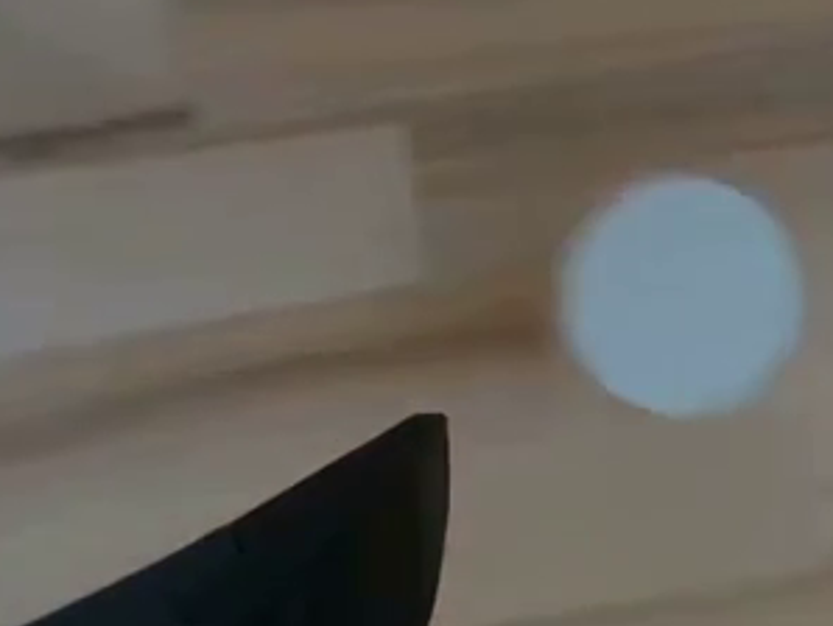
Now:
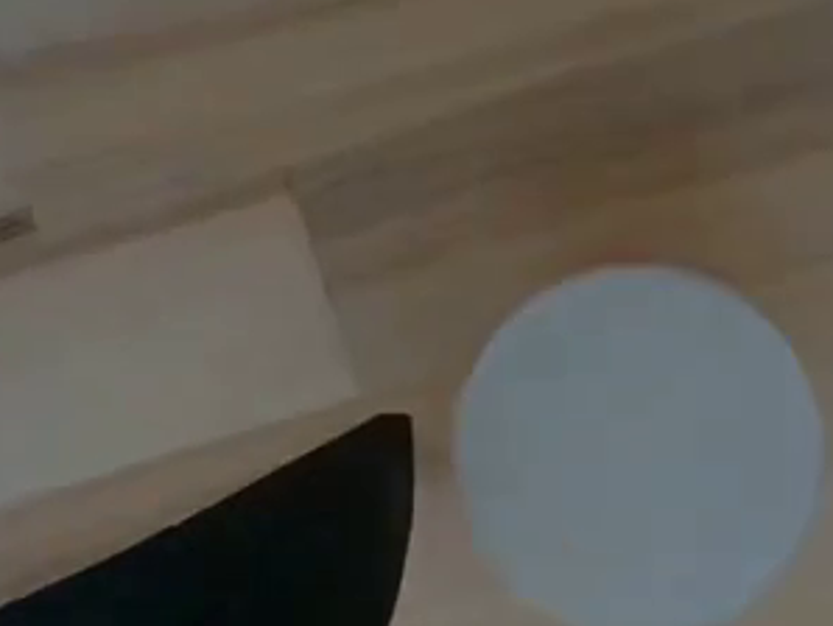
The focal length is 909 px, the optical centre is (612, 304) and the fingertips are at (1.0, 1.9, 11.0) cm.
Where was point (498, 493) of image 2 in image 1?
[584, 313]
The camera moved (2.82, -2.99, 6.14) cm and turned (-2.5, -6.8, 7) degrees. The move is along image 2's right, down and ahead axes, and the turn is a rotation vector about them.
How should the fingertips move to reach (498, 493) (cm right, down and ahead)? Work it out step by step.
In image 1: (584, 313)
Lens distortion: small
Without the rotation = (584, 313) rotated by (2.5, 6.8, -7) degrees = (691, 270)
Disparity in y = 270 - 493 = -223 px
Pixels from centre = 270 - 304 = -34 px
Depth = (focal length · move down - pixels from centre · move ahead) / disparity = (909 · (-2.99) - (-34) · 6.14) / (-223) = (-2717.91 - (-208.76)) / (-223) = -2509.15 / (-223) = 11.3 cm
Right of the camera = (x - centre x) · depth / focal length = (498 - 612) · 11.3 / 909 = -1.4 cm
Down from the camera = (y - centre y) · depth / focal length = (493 - 304) · 11.3 / 909 = 2.3 cm
Offset = (right, down, depth) - fingertips = (-1.4, 2.3, 11.3) - (1.0, 1.9, 11.0) = (-2.4, 0.4, 0.3) cm
Is that point where the fingertips would close? maybe
